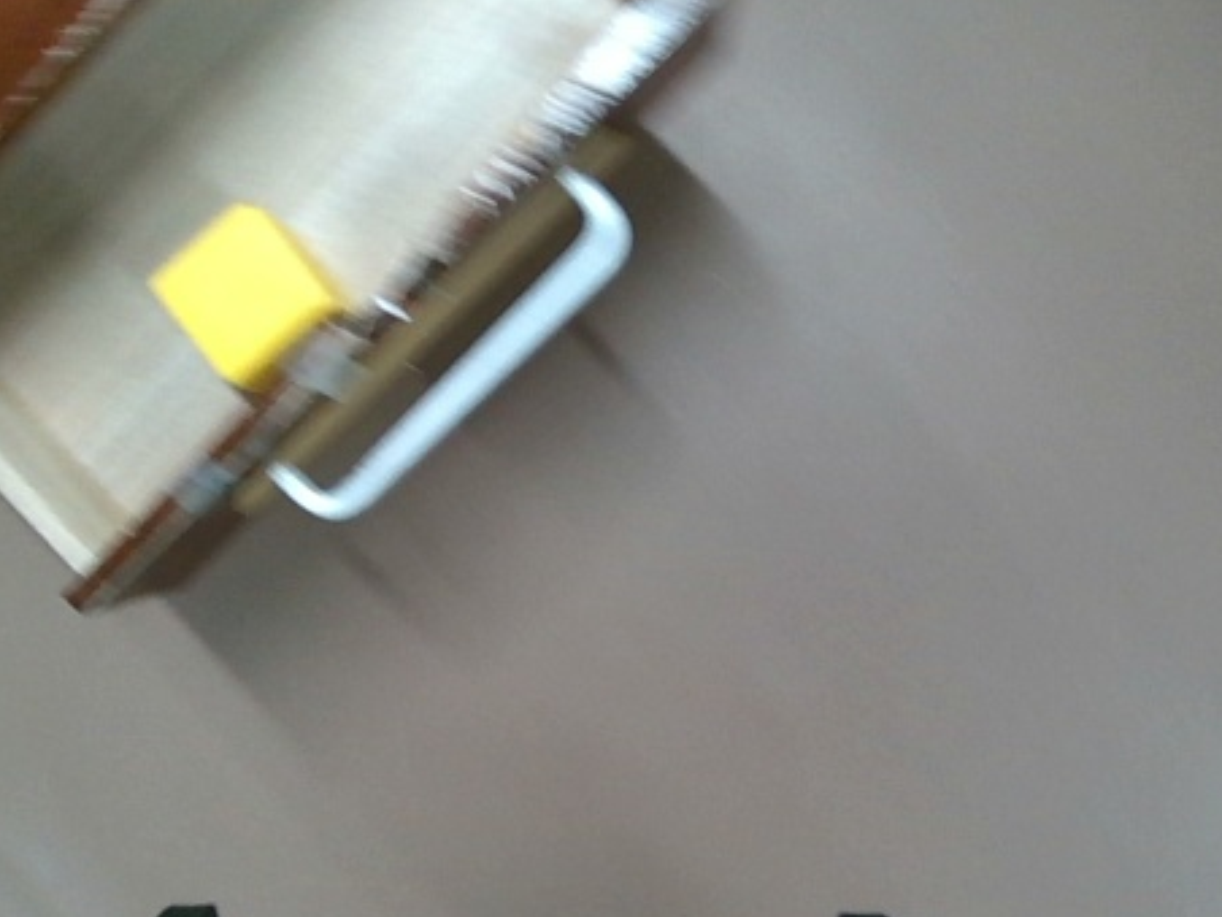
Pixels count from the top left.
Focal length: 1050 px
**Question:** What's the block's width? Use cm. Round it. Don't use digits.
**Answer:** five centimetres

**Question:** What depth does the camera see the block at? Use cm. Round it. Don't use digits.
**Answer:** thirty-nine centimetres

**Question:** How far is the drawer at (358, 150) located from the handle at (466, 393)? Use cm. Round it. Don't use digits.
**Answer:** twelve centimetres

**Question:** How far does the camera sit from the handle? Use cm. Round it. Don't use digits.
**Answer:** thirty-nine centimetres

